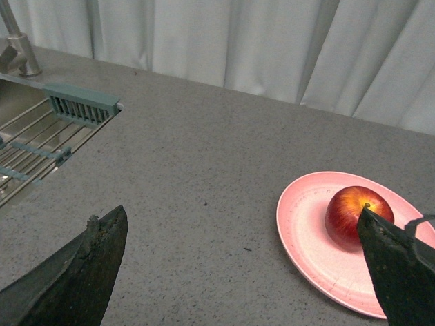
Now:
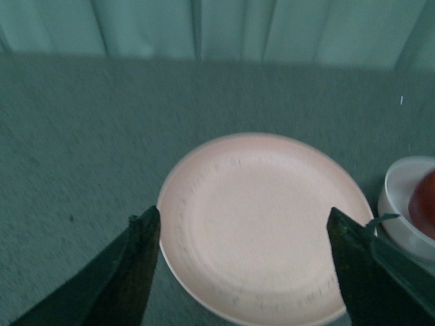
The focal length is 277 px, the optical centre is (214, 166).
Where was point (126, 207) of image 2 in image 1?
[245, 206]
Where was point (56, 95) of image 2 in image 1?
[188, 112]
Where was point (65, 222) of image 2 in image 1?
[202, 205]
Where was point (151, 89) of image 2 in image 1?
[260, 122]
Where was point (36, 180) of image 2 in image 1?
[178, 171]
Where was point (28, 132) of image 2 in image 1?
[170, 136]
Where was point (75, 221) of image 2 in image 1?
[209, 207]
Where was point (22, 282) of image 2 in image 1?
[175, 238]
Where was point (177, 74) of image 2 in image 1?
[281, 114]
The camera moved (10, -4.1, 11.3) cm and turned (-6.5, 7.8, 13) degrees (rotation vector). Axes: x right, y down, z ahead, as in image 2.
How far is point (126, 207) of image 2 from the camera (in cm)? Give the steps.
In image 1: (245, 206)
Lens distortion: small
Corrected for the turn = (245, 206) rotated by (6.5, -7.8, -13) degrees = (212, 171)
Disparity in x = 212 - 126 = 86 px
Pixels from centre = 212 - 214 = -2 px
Depth = (focal length * move right - pixels from centre * move ahead) / disparity = (277 * 10 - (-2) * 11.3) / 86 = (2770 - (-22.6)) / 86 = 2792.6 / 86 = 32.5 cm
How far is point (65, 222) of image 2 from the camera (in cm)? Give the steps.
In image 1: (202, 205)
Lens distortion: small
Corrected for the turn = (202, 205) rotated by (6.5, -7.8, -13) degrees = (170, 180)
Disparity in x = 170 - 65 = 105 px
Pixels from centre = 170 - 214 = -44 px
Depth = (focal length * move right - pixels from centre * move ahead) / disparity = (277 * 10 - (-44) * 11.3) / 105 = (2770 - (-497.2)) / 105 = 3267.2 / 105 = 31.1 cm
